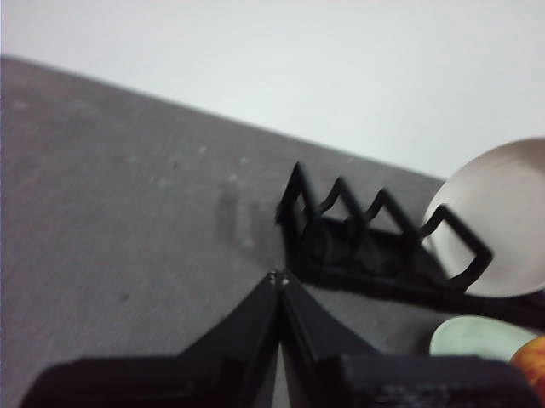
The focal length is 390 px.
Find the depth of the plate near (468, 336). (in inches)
14.1
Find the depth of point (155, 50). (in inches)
27.3
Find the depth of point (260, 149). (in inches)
26.1
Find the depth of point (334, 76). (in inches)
28.8
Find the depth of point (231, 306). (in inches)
12.5
